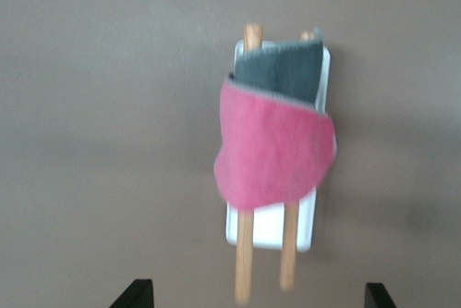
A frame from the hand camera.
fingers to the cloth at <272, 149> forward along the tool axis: 13.6 cm
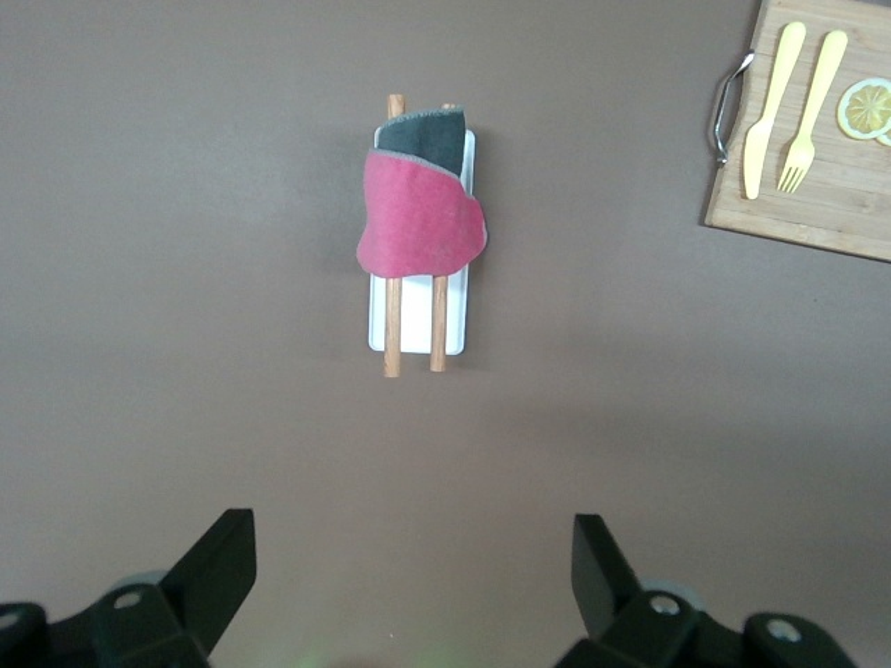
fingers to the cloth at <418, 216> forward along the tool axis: 30.6 cm
